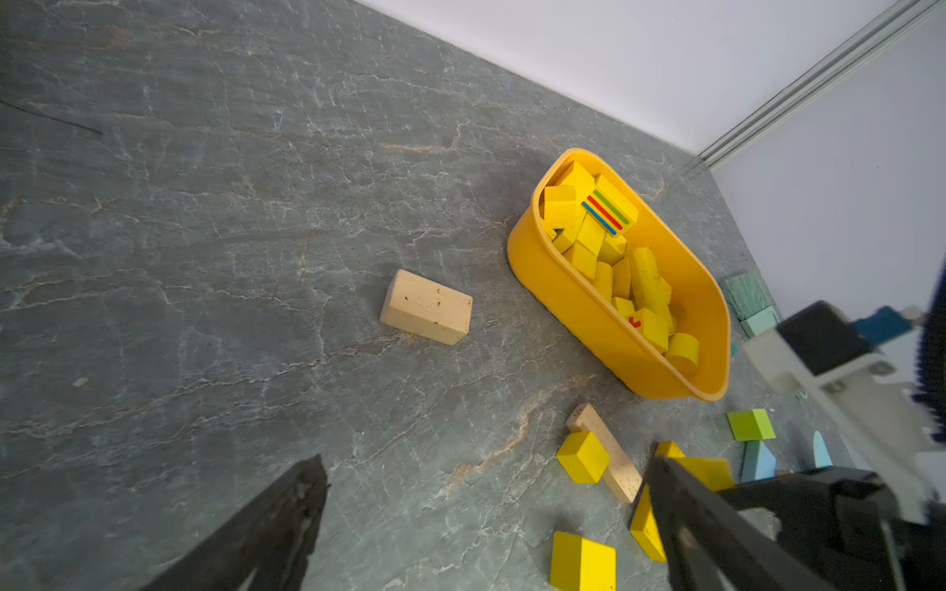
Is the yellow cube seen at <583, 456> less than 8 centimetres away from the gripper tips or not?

no

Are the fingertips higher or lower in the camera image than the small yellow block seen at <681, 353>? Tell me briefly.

The fingertips are lower in the camera image.

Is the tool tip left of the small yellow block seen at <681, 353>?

yes

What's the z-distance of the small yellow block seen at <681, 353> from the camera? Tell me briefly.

Estimated at 32.3 centimetres.

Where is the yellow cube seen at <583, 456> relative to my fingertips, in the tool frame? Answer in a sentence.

Move 7.9 centimetres right, 12.8 centimetres down and 10.7 centimetres forward.

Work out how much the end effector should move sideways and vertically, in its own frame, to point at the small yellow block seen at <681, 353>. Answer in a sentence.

Go 19.9 centimetres right and 10.9 centimetres down.

